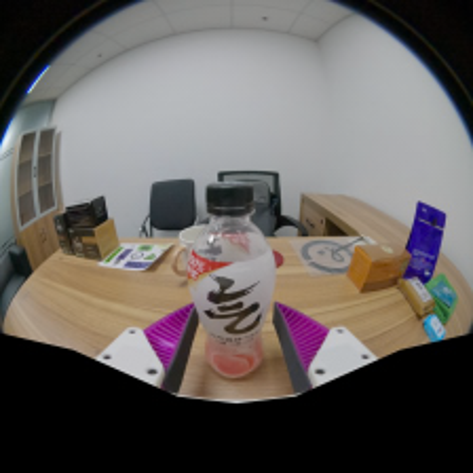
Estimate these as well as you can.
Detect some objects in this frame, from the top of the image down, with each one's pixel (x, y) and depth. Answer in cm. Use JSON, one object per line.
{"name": "black office chair", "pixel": [172, 201], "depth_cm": 133.2}
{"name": "black box", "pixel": [89, 214], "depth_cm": 36.3}
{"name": "wooden cabinet", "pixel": [315, 216], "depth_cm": 100.5}
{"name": "black office chair", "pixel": [269, 218], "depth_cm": 110.1}
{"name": "white mug", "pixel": [188, 235], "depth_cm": 38.0}
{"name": "black box", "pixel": [89, 243], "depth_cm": 38.9}
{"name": "orange cardboard box", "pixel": [383, 265], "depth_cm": 26.3}

